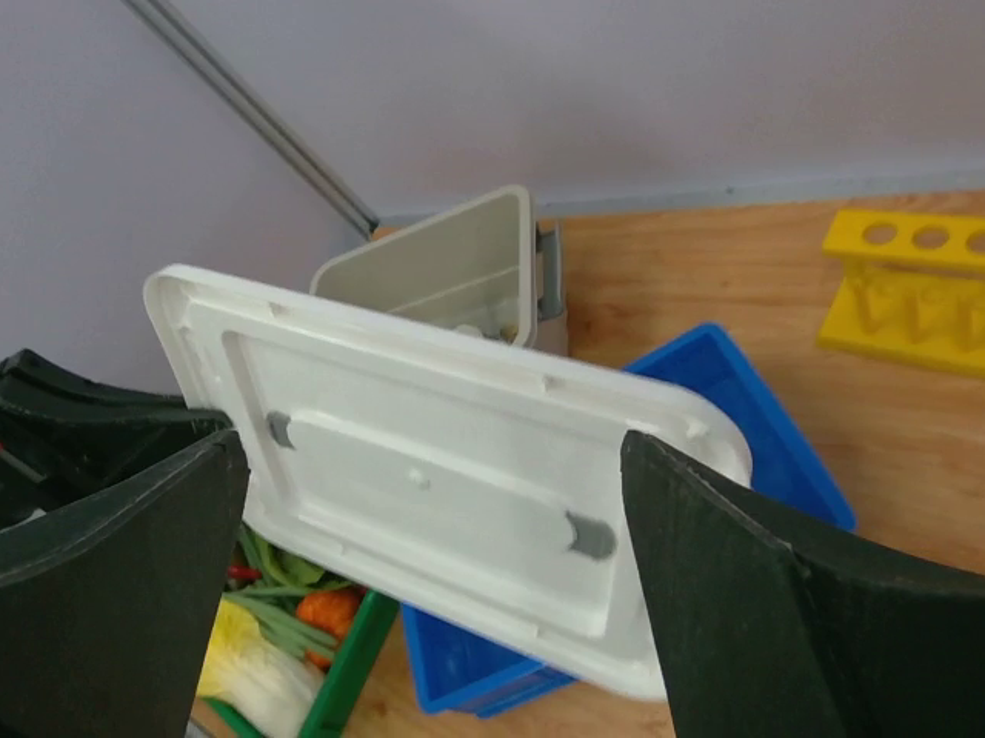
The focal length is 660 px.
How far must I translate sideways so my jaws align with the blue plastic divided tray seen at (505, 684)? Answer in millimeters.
The arm's lateral step to align the jaws with the blue plastic divided tray is 60 mm right.

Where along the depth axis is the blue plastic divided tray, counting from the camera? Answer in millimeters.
Seen from the camera, the blue plastic divided tray lies at a depth of 497 mm.

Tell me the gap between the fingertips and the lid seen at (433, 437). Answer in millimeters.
From the fingertips, the distance to the lid seen at (433, 437) comes to 183 mm.

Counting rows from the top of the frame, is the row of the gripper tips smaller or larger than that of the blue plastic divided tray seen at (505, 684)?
The row number is smaller for the gripper tips.

